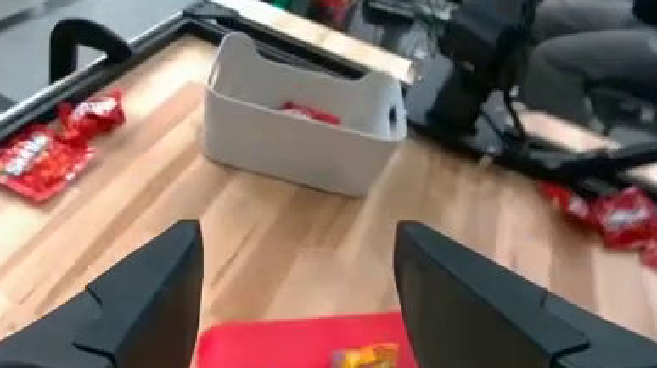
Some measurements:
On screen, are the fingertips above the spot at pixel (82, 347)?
yes
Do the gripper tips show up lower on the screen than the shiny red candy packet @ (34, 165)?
yes
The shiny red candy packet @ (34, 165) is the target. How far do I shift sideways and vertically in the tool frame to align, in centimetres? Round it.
left 21 cm, then down 12 cm
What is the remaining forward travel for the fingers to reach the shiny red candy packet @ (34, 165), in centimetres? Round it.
35 cm
